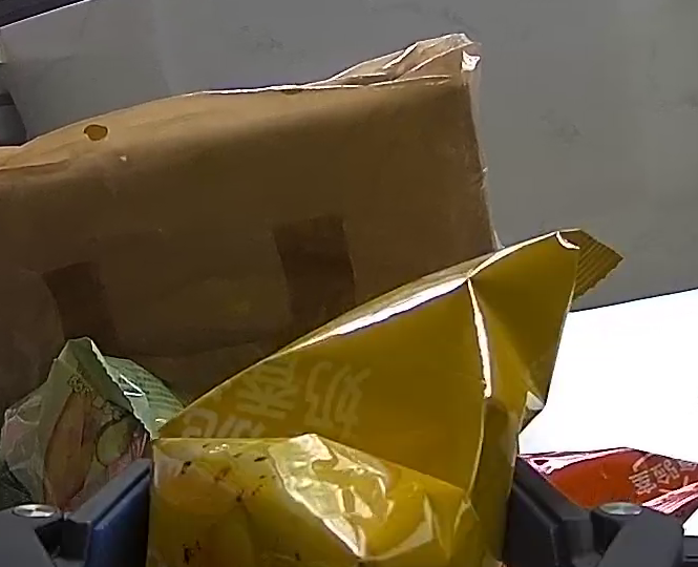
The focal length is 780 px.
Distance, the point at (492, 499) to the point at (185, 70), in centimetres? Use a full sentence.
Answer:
Measured in 3D, the distance from the point at (492, 499) to the point at (185, 70) is 160.7 cm.
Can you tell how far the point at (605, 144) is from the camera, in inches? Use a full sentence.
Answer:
In this image, the depth of the point at (605, 144) is roughly 64.2 in.
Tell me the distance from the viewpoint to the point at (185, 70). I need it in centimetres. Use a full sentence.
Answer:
In this image, the depth of the point at (185, 70) is roughly 159.8 cm.
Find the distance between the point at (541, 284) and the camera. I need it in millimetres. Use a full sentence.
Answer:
From where the picture was taken, the point at (541, 284) is about 125 mm away.
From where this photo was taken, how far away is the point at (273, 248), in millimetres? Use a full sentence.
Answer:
The camera sees the point at (273, 248) at a depth of 317 mm.
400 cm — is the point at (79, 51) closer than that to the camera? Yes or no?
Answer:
yes
